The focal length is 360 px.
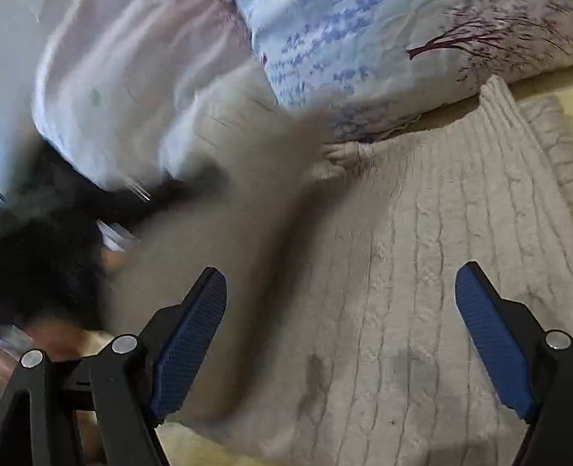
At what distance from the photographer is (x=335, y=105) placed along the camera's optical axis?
25.4 centimetres

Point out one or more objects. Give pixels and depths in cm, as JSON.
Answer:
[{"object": "sweater", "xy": [428, 290], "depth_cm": 16.0}]

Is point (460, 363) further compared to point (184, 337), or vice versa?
point (460, 363)

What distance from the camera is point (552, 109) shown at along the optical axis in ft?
0.46

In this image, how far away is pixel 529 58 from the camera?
161mm

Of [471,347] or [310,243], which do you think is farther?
[310,243]

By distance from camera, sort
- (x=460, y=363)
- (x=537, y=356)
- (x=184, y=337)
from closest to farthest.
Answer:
1. (x=537, y=356)
2. (x=184, y=337)
3. (x=460, y=363)

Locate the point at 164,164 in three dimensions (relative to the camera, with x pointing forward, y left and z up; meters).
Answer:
(0.428, 0.156, 0.081)

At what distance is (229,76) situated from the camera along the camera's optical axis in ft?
1.09

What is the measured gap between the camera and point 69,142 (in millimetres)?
436

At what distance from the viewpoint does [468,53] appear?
176mm

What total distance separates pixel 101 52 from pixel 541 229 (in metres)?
0.45

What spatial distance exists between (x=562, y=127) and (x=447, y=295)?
0.11 meters

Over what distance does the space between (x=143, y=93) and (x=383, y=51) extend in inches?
10.93

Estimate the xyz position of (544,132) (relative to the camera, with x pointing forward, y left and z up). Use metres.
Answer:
(0.138, -0.127, 0.046)

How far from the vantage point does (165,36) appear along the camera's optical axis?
0.31 m

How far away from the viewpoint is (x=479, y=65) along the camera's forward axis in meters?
0.18

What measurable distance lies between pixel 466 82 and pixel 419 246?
11.7 cm
